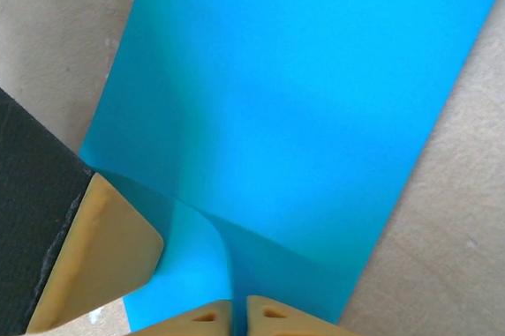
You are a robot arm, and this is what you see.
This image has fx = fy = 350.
The side offset from the fingertips to the paper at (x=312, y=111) works out to 0.018m right.
Pointing the TCP at the paper means moving it in the image up.
Looking down the gripper's axis, the fingertips are behind the paper by 0.020m.
